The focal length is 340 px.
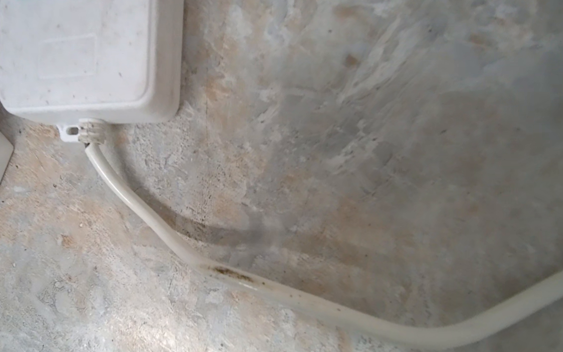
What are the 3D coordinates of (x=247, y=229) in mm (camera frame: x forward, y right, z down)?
(146, -16, 22)

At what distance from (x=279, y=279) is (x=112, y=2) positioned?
0.12m

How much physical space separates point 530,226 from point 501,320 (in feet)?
0.10

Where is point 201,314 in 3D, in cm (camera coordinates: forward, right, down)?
(14.6, -3.7, 6.0)

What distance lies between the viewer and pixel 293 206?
14.5 cm

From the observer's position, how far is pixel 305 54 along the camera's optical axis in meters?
0.15

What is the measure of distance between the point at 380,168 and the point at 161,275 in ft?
0.34

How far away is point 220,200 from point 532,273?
4.44 inches

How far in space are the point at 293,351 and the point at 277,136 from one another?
0.09m

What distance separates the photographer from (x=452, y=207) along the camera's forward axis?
0.458 feet

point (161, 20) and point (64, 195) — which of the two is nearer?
point (161, 20)

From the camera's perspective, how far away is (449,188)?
140mm

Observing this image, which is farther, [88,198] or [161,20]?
[88,198]

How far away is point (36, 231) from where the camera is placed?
158 mm

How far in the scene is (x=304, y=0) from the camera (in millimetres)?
150

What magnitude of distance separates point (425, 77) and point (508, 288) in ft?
0.25

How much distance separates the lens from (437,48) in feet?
0.47

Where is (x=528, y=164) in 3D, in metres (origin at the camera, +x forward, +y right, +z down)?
(0.138, 0.079, -0.002)

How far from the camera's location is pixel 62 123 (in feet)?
0.47

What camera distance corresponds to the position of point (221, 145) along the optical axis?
0.491 ft
